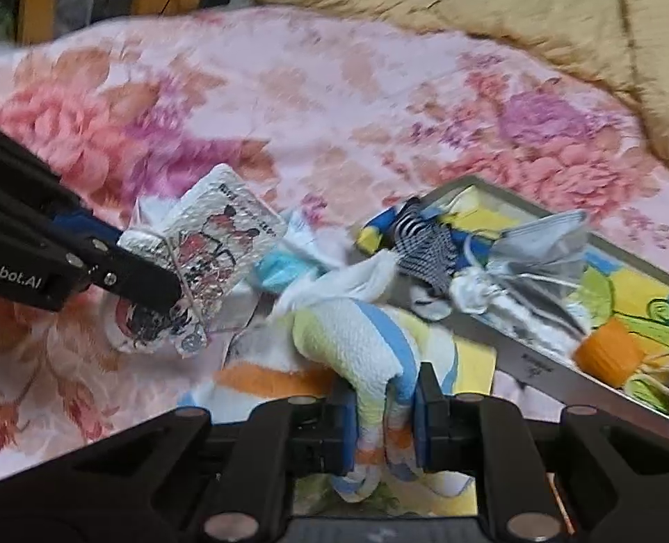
depth of the point at column 63, row 10 ... 196.1 cm
far object the point at column 131, row 169 vs the point at column 369, row 121 ... the point at column 369, row 121
the point at column 152, row 257–the point at column 63, row 10 distance ... 244.9 cm
Distance (the point at column 146, row 172, the point at column 330, row 454) ... 36.5 cm
greater camera distance (the point at column 530, row 236, the point at column 152, row 257) ... the point at column 530, row 236
depth to the point at column 146, row 172 ... 40.2 cm
